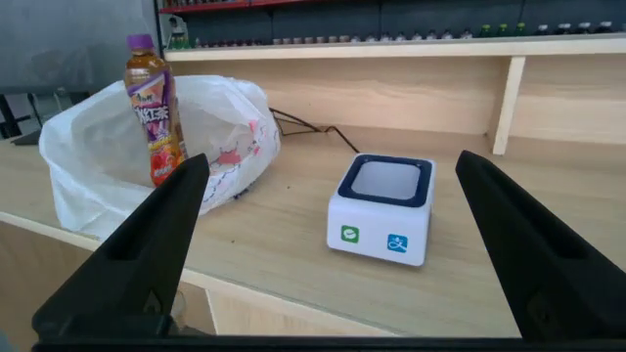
how wide is the white barcode scanner, more than 0.07 m? Yes
